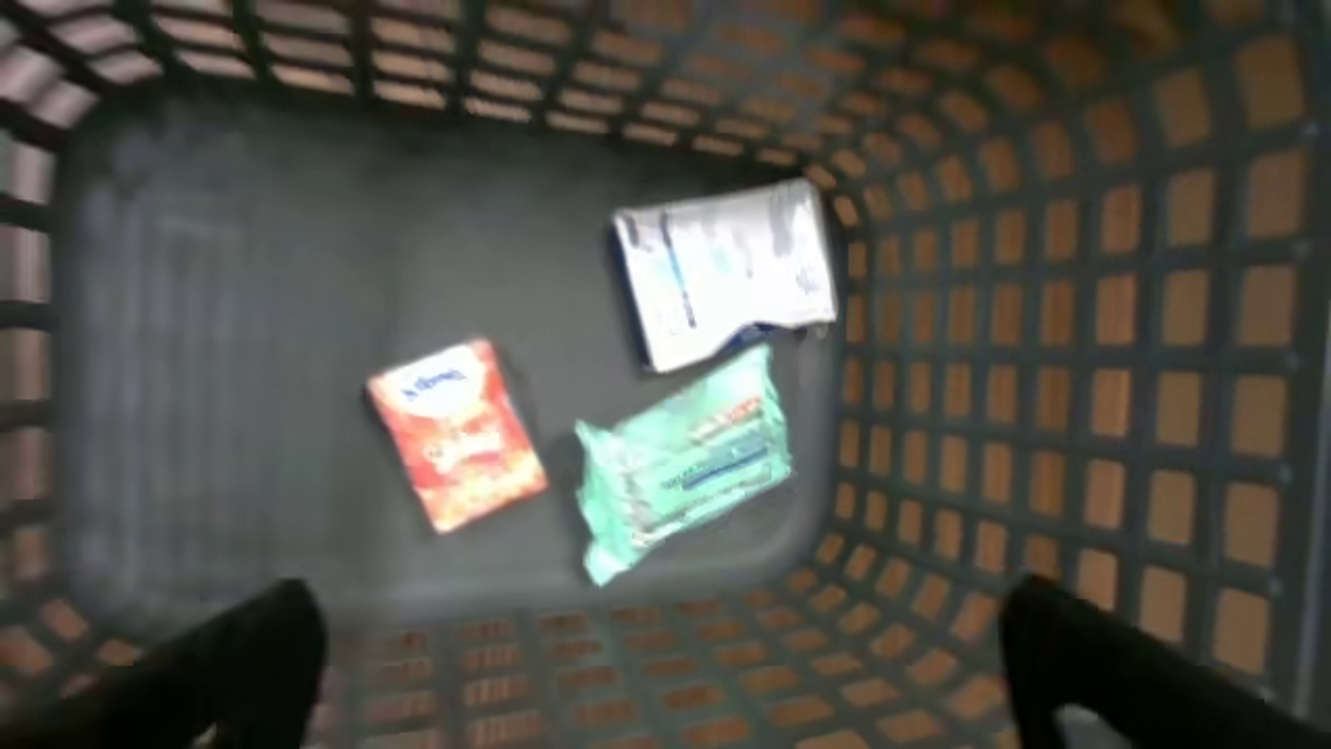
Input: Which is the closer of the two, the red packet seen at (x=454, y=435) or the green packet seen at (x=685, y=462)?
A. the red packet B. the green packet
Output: A
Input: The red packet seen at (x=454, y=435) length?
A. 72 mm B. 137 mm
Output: A
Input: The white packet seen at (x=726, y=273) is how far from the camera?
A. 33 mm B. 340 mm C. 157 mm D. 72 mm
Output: B
